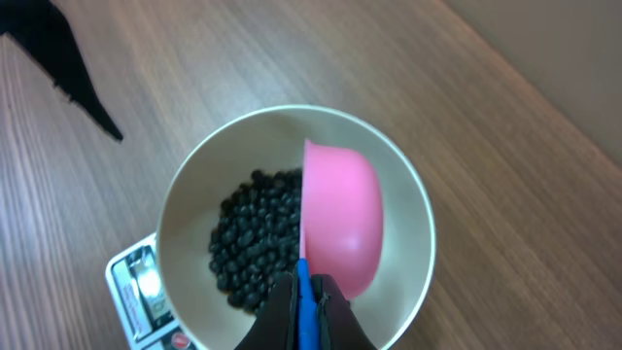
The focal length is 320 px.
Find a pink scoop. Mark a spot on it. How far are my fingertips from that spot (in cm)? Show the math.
Where the fingertips would meet: at (307, 290), depth ≈ 9.5 cm
Pink scoop: at (340, 219), depth ≈ 12.8 cm
Forward = object depth − fingertip depth = 12.8 − 9.5 = 3.3 cm
Right of the fingertips ≈ 1.4 cm
Down from the fingertips ≈ -1.7 cm
Distance = √(forward² + right² + down²) = √(3.3² + 1.4² + (-1.7)²) = 4.0 cm
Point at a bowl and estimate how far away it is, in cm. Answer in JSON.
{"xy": [403, 214], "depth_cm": 21.6}
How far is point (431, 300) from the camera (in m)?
0.269
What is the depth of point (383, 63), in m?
0.368
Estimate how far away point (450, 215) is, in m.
0.298
